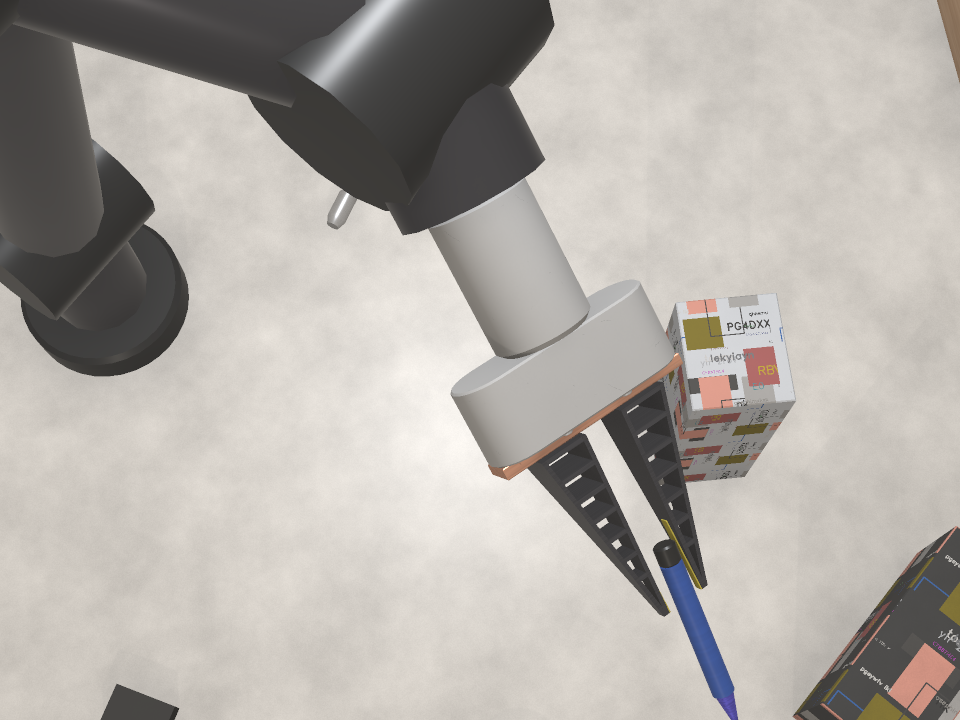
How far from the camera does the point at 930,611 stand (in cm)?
92.0

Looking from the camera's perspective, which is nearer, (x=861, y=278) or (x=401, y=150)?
(x=401, y=150)

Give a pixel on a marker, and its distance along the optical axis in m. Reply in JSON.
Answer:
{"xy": [696, 625], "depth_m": 0.668}

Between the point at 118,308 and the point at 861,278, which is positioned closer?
the point at 118,308

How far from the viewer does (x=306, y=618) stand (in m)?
1.016

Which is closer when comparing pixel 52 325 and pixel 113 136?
pixel 52 325

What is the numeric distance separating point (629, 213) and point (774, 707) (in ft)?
1.292

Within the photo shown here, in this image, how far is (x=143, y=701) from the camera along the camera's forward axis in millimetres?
983

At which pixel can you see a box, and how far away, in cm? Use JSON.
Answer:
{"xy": [727, 383], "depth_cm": 87.2}

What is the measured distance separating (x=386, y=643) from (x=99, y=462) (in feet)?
0.843

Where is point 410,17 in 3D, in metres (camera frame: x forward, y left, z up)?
(0.557, 0.028, 0.136)

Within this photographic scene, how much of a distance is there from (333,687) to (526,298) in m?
0.487

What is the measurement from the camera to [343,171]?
610 millimetres

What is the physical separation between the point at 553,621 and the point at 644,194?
349 millimetres

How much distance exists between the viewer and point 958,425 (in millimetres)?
1059

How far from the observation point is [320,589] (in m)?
1.023

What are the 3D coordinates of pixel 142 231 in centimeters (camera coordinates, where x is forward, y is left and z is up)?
(107.9, 25.9, 9.9)

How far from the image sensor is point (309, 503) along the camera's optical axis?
104.4cm

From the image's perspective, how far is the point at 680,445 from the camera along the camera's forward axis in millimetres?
942
